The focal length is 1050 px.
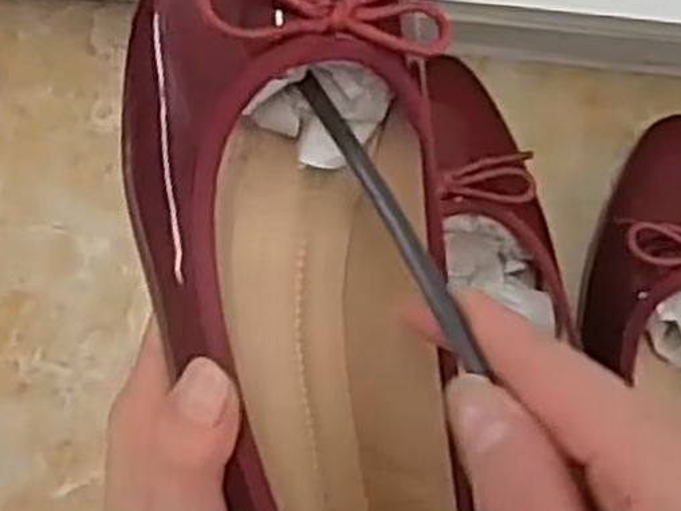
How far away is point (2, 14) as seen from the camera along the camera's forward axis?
46.2cm

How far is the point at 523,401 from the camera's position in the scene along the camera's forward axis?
22.9cm

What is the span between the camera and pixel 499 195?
393 mm

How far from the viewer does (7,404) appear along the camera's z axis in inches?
16.97

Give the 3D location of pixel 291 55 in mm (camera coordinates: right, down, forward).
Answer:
(-13, -50, 260)

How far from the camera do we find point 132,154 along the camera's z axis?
284 mm

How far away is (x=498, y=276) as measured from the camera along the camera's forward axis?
1.350 feet

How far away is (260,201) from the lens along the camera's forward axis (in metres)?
0.303

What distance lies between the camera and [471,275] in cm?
41.3

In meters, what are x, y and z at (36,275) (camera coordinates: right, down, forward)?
(-0.130, 0.008, 0.443)

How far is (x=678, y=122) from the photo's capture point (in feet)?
1.392

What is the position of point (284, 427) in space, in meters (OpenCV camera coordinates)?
(-0.017, 0.051, 0.313)
